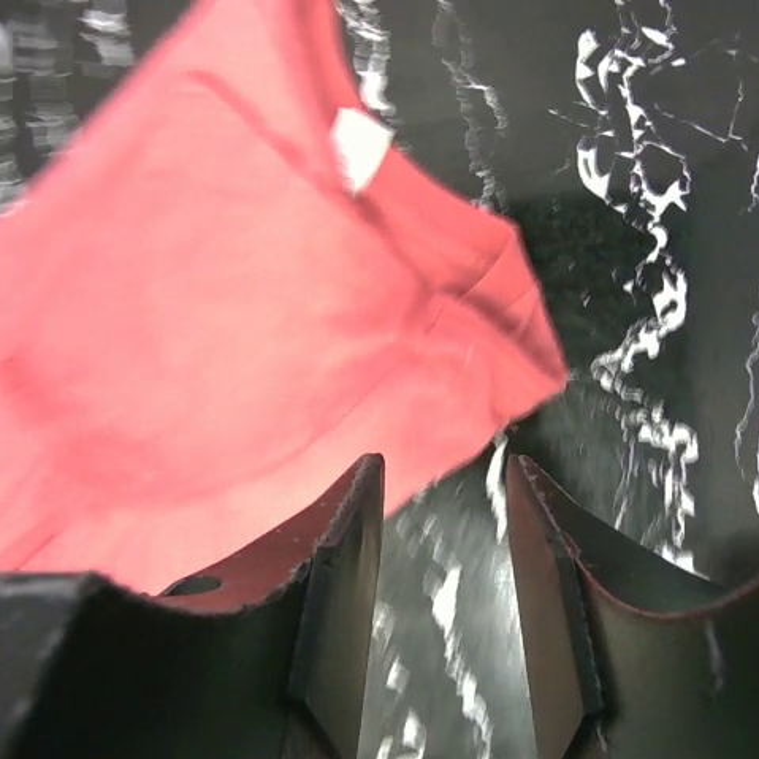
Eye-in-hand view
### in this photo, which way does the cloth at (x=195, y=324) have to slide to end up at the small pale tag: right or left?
right

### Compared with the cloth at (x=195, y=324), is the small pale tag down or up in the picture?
up

